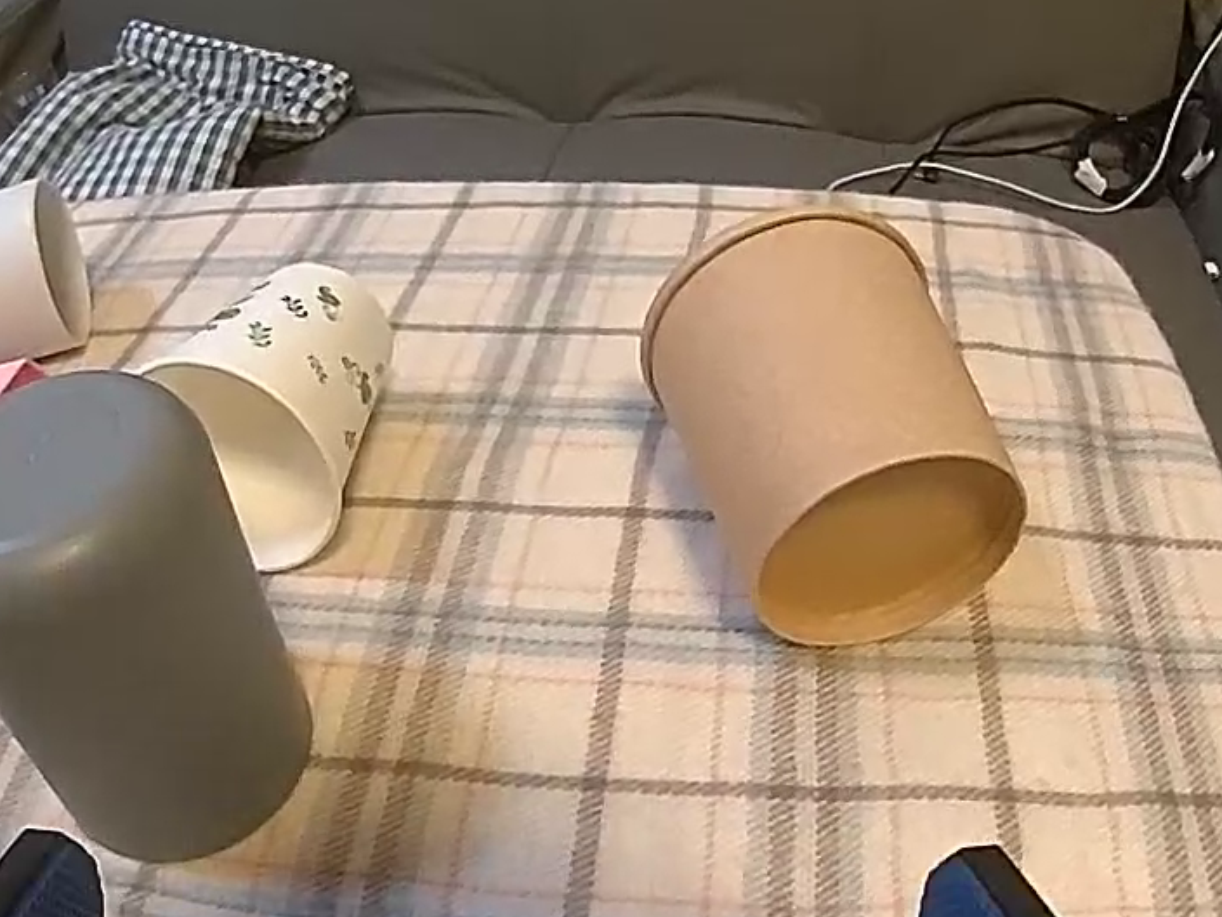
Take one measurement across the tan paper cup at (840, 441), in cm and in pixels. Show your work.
True size ≈ 11.5 cm
Endpoints: (738, 228), (927, 621)
Apparent size = √((927 - 738)² + (621 - 228)²) = 436 px
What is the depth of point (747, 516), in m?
0.248
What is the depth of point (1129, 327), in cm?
36.3
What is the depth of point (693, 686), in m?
0.270
